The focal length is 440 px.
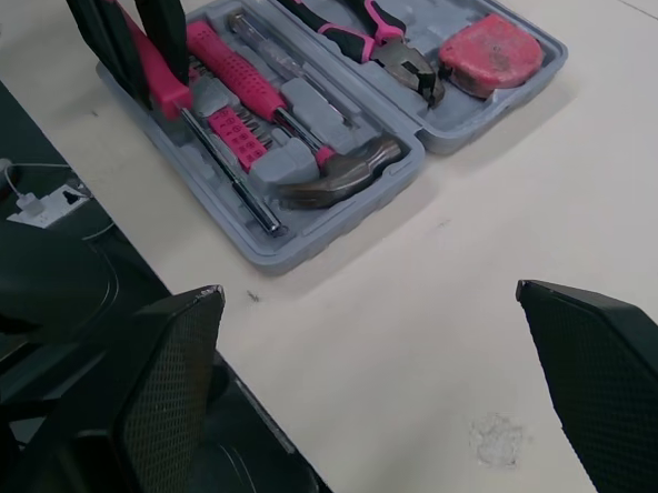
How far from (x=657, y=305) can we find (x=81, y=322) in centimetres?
43.6

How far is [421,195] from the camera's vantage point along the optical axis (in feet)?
0.865

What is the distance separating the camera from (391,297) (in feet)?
0.766

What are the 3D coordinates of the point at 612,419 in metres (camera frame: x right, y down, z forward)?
(0.045, 0.028, 0.069)

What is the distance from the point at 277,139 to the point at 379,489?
0.200 meters

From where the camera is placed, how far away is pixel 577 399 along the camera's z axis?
0.079 meters

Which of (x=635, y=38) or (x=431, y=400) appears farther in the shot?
(x=635, y=38)

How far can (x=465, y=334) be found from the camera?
0.223m

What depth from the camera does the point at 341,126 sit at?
0.886 feet

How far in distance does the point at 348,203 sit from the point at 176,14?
5.25 inches

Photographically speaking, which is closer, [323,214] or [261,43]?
[323,214]

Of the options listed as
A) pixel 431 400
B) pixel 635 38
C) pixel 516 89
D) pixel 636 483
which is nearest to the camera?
pixel 636 483

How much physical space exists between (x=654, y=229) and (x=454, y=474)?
0.181m

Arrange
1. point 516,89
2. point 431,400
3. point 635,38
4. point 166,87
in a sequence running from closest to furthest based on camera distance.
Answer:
point 431,400 < point 166,87 < point 516,89 < point 635,38

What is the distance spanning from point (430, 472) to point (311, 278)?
110 mm

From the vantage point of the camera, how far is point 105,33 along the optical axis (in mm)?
218

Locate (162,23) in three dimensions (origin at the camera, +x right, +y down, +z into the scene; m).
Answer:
(-0.086, -0.115, 0.228)

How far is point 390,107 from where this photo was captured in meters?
0.276

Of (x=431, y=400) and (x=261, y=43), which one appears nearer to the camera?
(x=431, y=400)

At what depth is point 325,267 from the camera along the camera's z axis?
24.3 cm

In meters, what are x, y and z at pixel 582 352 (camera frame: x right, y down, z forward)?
(0.045, 0.019, 0.076)

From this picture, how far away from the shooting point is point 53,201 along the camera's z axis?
1.065 metres

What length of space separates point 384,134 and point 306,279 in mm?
101
